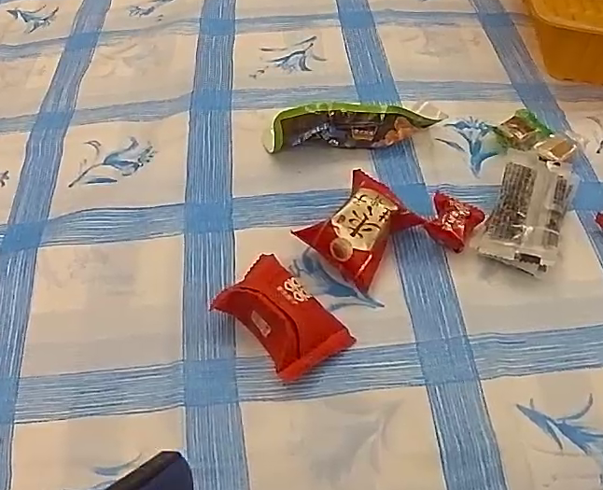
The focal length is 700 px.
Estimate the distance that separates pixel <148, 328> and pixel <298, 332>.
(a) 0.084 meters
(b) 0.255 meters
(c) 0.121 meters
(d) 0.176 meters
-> a
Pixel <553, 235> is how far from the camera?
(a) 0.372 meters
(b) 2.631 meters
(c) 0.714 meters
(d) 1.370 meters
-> a
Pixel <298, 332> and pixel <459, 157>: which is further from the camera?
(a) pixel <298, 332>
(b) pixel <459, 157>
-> b
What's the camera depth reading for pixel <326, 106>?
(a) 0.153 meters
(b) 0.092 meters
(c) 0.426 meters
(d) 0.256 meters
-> c
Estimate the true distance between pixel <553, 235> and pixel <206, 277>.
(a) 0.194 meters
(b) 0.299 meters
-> a
